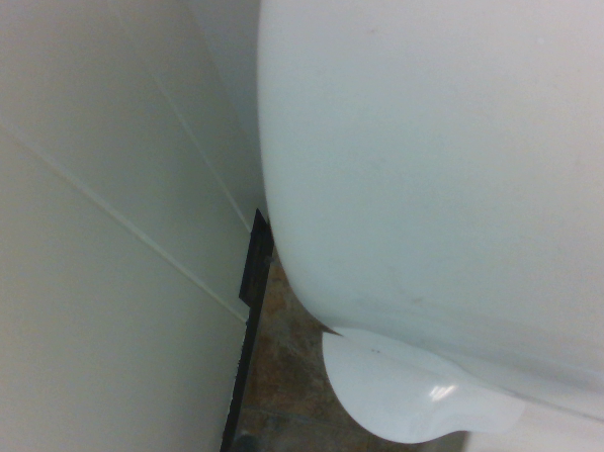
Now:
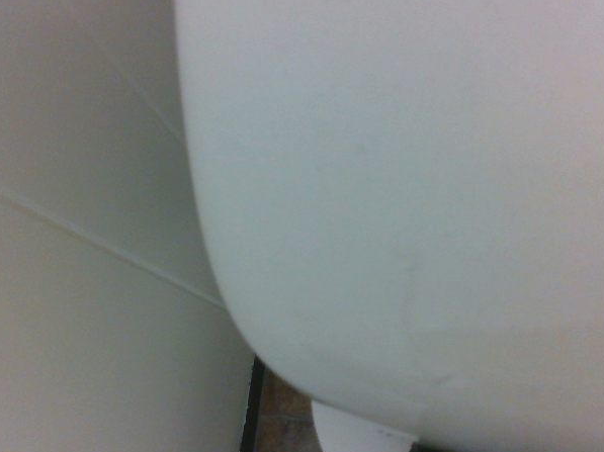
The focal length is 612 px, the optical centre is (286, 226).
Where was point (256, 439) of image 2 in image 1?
[236, 430]
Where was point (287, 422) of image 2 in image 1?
[266, 416]
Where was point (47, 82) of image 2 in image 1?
[111, 97]
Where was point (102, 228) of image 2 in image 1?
[137, 219]
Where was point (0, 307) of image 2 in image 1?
[62, 275]
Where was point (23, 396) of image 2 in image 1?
[69, 351]
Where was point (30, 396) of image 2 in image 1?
[74, 352]
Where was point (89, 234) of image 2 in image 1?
[127, 223]
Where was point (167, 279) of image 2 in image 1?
[180, 270]
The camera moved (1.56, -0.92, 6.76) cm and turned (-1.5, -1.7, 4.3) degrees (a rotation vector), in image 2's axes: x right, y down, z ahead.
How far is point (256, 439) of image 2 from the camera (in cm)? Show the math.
Match in image 1: (236, 430)
Lens distortion: small
Without the rotation = (236, 430) rotated by (1.5, 1.7, -4.3) degrees = (269, 415)
Shift in y = 415 - 439 = -24 px
Pixels from centre = 415 - 226 = 189 px
Depth = (focal length * move down - pixels from centre * move ahead) / shift = (612 * (-0.92) - 189 * 6.76) / (-24) = (-563.04 - 1277.64) / (-24) = -1840.68 / (-24) = 76.7 cm
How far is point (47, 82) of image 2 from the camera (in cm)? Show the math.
Match in image 1: (111, 97)
Lens distortion: small
Without the rotation = (111, 97) rotated by (1.5, 1.7, -4.3) degrees = (120, 94)
Shift in x = 120 - 47 = 73 px
Pixels from centre = 120 - 286 = -166 px
Depth = (focal length * move right - pixels from centre * move ahead) / shift = (612 * 1.56 - (-166) * 6.76) / 73 = (954.72 - (-1122.16)) / 73 = 2076.88 / 73 = 28.5 cm
